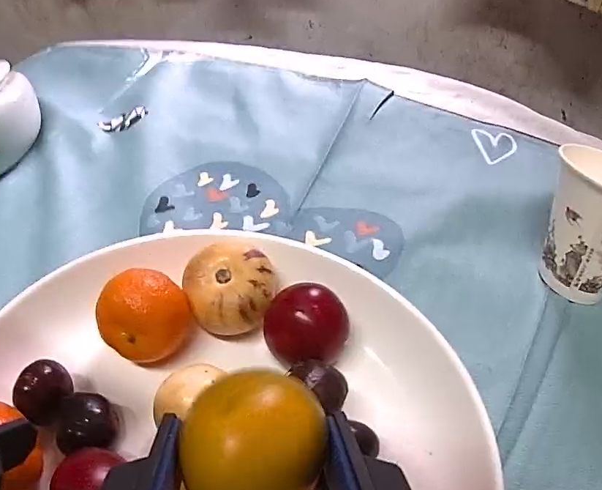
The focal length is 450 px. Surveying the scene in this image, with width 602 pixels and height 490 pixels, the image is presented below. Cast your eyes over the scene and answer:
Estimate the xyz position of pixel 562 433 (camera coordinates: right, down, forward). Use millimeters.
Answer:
(136, 89, 187)

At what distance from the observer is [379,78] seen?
1.355ft

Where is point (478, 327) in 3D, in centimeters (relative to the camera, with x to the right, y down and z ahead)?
(9.8, 4.2, 23.2)

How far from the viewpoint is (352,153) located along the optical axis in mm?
332

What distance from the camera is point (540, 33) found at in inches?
28.13

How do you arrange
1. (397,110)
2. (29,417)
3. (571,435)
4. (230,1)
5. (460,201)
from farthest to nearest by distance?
(230,1) > (397,110) > (460,201) > (571,435) > (29,417)

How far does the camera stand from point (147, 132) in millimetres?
350

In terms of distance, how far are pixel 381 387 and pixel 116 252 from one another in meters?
0.149

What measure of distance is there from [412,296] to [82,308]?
178mm

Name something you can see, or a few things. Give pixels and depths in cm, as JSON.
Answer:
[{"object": "yellow-green fruit", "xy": [252, 442], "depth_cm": 8.6}]

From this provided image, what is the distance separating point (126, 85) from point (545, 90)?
2.577ft

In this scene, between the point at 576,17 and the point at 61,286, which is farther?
the point at 576,17

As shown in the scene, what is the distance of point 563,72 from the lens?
2.444ft

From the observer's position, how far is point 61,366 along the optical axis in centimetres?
17.9

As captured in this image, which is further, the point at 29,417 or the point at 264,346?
the point at 264,346

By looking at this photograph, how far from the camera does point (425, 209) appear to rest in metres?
0.294

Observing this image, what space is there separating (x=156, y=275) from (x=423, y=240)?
0.162 m

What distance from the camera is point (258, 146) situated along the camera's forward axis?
0.339 meters
